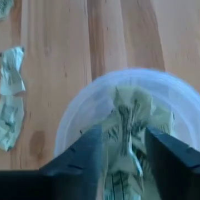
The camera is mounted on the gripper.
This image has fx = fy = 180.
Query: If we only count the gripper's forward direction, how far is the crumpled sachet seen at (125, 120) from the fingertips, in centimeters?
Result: 1.7 centimeters.
